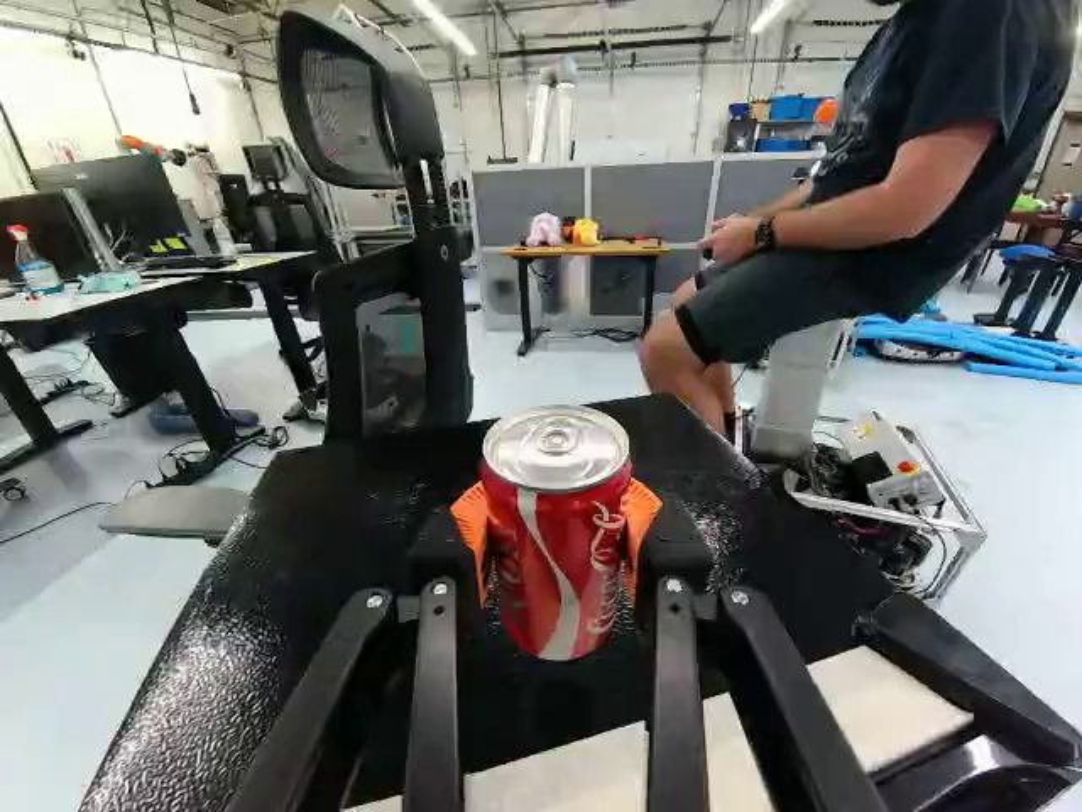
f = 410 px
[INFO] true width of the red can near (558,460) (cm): 4.9
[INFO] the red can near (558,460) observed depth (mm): 143
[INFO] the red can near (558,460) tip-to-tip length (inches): 4.3
